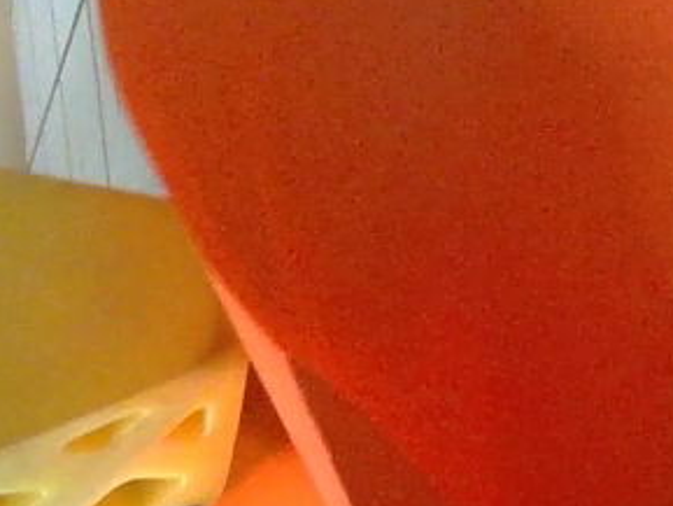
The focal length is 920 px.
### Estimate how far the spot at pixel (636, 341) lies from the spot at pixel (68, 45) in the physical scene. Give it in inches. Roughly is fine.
15

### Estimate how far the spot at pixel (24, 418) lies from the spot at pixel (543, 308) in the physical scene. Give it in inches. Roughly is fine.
2

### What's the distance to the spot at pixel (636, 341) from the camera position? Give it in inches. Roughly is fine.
3

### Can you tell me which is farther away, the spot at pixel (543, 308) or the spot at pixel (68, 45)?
spot at pixel (68, 45)

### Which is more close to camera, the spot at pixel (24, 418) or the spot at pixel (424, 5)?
spot at pixel (24, 418)

